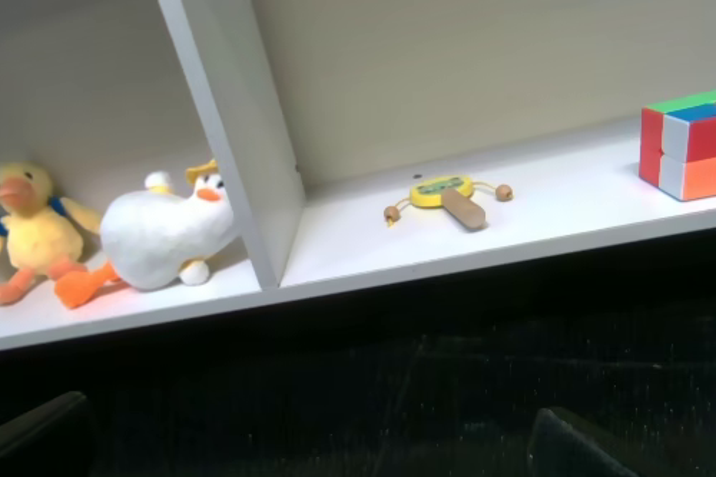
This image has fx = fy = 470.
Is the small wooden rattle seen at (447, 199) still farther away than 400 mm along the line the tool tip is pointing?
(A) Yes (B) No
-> (B)
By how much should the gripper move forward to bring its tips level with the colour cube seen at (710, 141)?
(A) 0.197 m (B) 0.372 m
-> (A)
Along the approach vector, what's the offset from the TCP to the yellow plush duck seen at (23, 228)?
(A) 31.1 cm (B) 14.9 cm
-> (A)
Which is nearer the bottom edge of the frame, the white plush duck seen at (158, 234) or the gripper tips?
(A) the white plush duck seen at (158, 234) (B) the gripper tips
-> (B)
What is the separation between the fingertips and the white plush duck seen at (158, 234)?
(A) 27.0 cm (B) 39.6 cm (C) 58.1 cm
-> (A)
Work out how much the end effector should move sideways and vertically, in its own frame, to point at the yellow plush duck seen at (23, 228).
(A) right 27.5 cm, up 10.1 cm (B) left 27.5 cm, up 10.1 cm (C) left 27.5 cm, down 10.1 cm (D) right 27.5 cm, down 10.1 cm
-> (C)
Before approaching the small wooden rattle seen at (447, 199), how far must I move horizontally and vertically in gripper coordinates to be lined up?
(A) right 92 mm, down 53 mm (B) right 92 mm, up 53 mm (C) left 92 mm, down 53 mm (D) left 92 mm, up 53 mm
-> (A)
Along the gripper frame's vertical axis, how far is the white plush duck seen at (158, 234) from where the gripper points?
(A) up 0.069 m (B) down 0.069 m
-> (B)
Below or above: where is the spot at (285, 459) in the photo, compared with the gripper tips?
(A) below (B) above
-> (A)
